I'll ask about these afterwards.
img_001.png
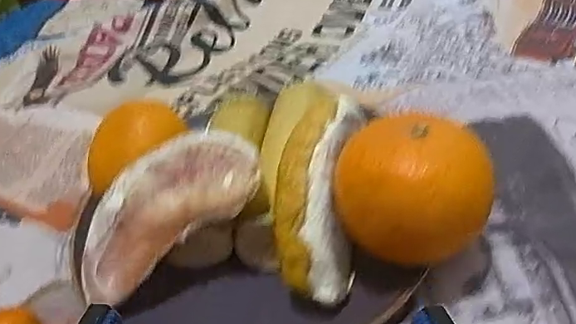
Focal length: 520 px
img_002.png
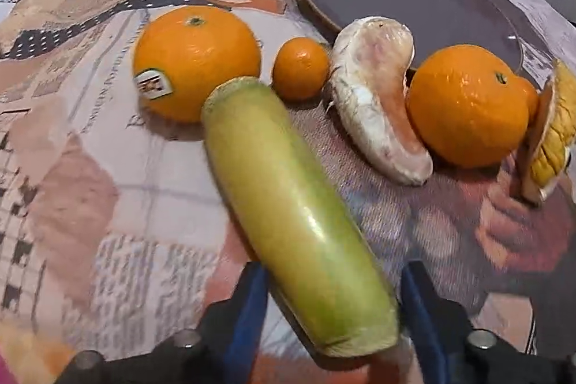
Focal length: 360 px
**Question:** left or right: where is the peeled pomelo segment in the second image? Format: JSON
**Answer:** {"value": "right"}

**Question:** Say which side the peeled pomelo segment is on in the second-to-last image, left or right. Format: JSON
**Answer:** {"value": "left"}

